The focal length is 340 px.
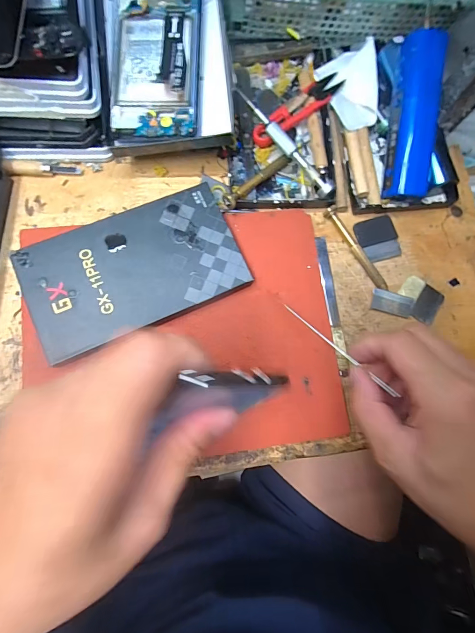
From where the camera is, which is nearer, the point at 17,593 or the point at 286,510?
the point at 17,593

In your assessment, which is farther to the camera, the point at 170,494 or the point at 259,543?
the point at 259,543

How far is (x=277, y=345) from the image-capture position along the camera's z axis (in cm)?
29.6

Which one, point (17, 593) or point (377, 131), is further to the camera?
point (377, 131)

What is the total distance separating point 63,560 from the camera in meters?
0.12

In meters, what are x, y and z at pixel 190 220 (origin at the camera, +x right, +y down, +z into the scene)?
(-0.039, -0.082, 0.292)

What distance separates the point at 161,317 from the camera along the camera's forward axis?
10.71 inches

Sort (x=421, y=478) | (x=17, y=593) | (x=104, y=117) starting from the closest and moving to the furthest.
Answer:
1. (x=17, y=593)
2. (x=421, y=478)
3. (x=104, y=117)

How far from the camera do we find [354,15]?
12.43 inches

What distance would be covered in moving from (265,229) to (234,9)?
20.0 cm

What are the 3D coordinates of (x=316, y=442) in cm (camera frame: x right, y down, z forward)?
(6.6, 10.5, 28.8)

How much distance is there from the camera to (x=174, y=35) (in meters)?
0.28

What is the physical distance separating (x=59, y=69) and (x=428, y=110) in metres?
0.29

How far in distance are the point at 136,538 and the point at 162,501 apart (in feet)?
0.06

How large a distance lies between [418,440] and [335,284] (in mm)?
160

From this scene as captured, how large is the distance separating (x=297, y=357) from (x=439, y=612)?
0.847ft

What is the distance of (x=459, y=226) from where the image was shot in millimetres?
340

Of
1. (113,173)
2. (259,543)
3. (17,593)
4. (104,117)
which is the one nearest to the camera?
(17,593)

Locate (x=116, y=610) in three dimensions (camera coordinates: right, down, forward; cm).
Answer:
(-12.4, 30.1, 35.3)

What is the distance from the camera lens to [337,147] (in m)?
0.32

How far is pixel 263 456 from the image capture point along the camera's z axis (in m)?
0.28

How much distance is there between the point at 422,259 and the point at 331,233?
9.1 cm

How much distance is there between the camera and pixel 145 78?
27.4cm
